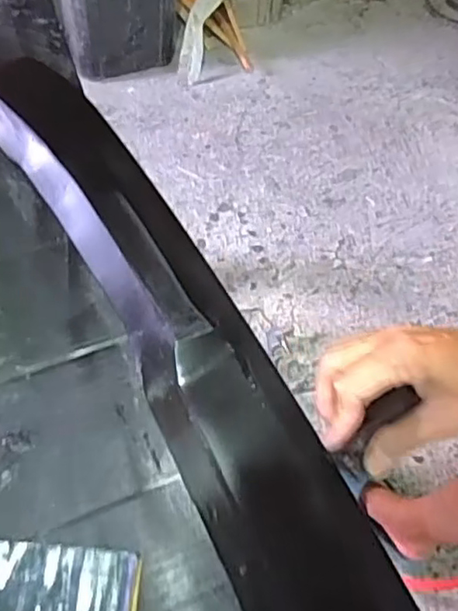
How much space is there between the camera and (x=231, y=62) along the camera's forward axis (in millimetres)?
2028

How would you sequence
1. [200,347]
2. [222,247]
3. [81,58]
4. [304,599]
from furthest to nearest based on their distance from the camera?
[81,58] > [222,247] > [200,347] > [304,599]

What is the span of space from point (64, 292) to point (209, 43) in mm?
1783

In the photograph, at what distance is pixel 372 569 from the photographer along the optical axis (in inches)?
17.59

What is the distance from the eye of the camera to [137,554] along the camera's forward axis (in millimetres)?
496

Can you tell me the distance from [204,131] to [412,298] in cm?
78.0

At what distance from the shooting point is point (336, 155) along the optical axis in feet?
5.861

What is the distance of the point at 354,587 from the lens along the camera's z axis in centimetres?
44.4

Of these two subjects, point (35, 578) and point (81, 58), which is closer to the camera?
point (35, 578)

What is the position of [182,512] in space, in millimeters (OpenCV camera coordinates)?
(-36, 143, 508)

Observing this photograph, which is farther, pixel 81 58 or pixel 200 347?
pixel 81 58

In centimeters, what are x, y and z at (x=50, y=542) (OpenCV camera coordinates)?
(-13.2, 16.0, 49.5)

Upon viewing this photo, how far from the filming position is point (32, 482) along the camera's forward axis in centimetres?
51.2

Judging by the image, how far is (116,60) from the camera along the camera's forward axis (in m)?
1.827

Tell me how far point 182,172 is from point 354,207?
0.501m

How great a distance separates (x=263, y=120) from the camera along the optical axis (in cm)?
186.3

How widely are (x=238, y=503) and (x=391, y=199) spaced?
139.2cm

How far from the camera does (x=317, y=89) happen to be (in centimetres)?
195.9

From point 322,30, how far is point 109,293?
1.946 metres

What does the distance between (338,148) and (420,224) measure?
13.22 inches

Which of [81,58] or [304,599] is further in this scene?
[81,58]

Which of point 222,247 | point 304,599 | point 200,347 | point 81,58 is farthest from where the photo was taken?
point 81,58

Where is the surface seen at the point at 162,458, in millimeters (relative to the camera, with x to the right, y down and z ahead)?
(-54, 109, 522)
